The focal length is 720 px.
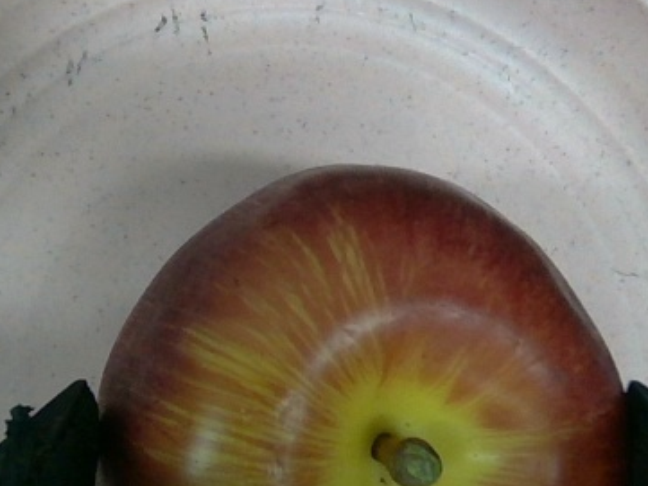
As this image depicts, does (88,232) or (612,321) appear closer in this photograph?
(88,232)

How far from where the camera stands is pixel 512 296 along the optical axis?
0.300 ft

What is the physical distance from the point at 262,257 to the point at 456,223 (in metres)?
0.03

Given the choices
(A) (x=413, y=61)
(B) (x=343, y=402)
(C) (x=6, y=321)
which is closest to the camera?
(B) (x=343, y=402)

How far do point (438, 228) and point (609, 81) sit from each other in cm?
10.4

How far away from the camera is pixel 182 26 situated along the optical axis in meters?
0.15

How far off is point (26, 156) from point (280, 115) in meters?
0.06

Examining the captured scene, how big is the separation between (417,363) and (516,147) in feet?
0.34

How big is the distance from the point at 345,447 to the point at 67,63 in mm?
103

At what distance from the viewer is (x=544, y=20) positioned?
0.17 metres

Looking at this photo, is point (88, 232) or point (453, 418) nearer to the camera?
point (453, 418)

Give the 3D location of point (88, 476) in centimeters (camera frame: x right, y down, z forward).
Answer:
(-3.1, 3.1, 9.1)

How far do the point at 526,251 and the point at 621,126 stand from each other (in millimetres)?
94

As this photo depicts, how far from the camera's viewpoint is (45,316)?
14.1cm

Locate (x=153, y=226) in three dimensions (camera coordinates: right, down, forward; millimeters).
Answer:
(-36, -3, 150)

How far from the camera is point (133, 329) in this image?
9.7cm

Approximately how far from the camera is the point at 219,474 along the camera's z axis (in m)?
0.08

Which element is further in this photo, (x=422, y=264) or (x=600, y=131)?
(x=600, y=131)

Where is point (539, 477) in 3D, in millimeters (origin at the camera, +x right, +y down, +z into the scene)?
(27, 29, 89)

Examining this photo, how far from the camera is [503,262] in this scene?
9.3 cm

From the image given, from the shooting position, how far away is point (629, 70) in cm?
17.2

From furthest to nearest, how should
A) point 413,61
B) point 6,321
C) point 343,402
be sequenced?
point 413,61 → point 6,321 → point 343,402

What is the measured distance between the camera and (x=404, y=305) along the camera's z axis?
8.6cm
